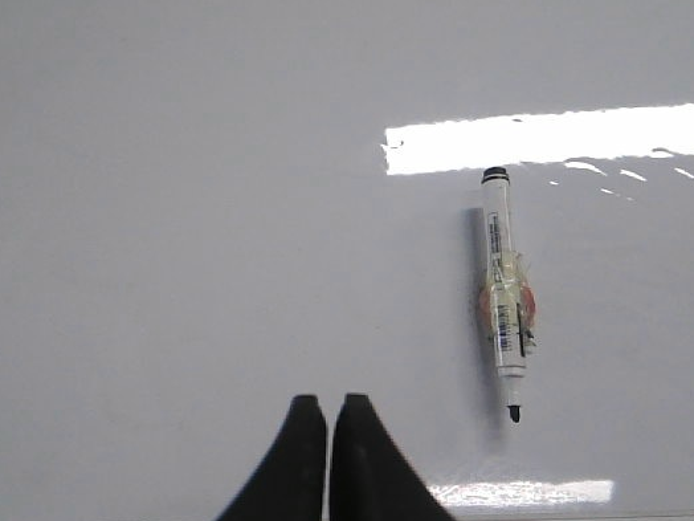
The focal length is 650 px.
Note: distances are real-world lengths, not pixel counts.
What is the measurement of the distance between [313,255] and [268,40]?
154 mm

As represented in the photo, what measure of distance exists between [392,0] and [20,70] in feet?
0.801

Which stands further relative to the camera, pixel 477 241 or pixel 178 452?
pixel 477 241

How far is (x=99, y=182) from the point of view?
0.383 meters

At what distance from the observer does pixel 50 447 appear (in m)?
0.326

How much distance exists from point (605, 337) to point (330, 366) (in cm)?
14.9

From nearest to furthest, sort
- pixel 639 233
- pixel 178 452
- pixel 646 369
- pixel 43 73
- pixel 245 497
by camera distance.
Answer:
1. pixel 245 497
2. pixel 178 452
3. pixel 646 369
4. pixel 639 233
5. pixel 43 73

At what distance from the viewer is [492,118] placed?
40.7 centimetres

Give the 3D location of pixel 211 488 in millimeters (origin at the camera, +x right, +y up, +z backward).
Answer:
(-67, -112, -321)

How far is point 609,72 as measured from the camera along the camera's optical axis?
420mm

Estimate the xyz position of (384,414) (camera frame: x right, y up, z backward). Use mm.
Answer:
(19, -79, -338)

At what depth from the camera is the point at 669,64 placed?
1.386 feet

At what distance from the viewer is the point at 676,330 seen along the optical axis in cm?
36.0

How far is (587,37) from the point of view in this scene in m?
0.429

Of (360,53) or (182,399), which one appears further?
(360,53)

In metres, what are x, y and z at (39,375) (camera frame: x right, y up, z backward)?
(-0.160, -0.060, -0.339)

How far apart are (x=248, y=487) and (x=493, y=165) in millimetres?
341

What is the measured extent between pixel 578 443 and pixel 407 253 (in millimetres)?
131

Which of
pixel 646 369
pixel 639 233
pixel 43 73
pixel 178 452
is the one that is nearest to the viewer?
pixel 178 452

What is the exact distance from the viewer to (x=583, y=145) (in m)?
0.402

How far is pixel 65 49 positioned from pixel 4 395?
22.1 centimetres

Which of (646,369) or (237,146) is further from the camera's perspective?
(237,146)

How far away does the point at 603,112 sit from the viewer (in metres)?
0.410
